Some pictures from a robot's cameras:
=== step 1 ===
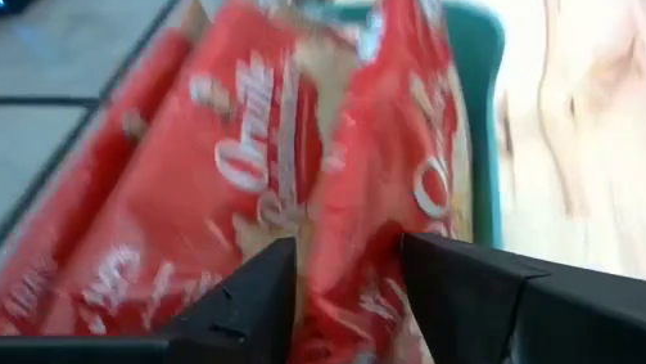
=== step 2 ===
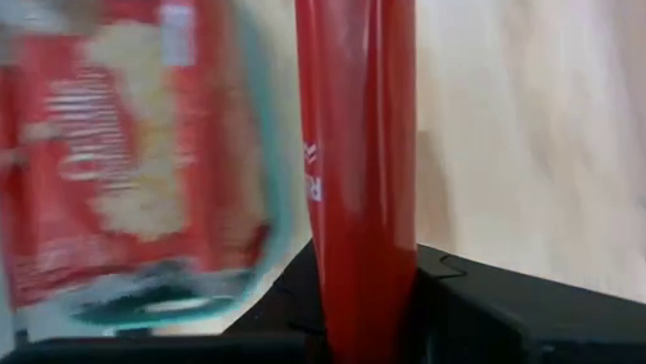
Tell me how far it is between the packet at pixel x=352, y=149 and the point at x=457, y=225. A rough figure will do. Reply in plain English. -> It's about 20cm.
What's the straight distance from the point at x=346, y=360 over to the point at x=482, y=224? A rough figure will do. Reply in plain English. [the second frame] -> I'd say 20cm.
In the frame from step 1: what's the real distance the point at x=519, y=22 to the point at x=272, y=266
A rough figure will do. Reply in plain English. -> roughly 29cm
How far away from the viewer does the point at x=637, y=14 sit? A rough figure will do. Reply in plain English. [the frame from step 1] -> I'd estimate 28cm.
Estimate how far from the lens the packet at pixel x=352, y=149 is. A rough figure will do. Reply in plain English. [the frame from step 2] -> The depth is 6cm.
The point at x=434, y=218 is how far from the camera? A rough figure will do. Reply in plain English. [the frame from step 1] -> Maybe 10cm.
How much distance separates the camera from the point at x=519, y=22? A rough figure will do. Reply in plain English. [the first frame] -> Approximately 30cm.
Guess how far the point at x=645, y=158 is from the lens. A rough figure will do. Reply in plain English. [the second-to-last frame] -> Estimated at 22cm.
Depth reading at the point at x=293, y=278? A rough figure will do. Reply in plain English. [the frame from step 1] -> Around 9cm.
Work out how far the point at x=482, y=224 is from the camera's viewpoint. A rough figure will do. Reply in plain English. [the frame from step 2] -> Roughly 24cm.
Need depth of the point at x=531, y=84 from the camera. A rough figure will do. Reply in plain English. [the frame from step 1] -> Its depth is about 26cm.
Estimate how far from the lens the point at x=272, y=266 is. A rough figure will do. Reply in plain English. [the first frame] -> Maybe 8cm.
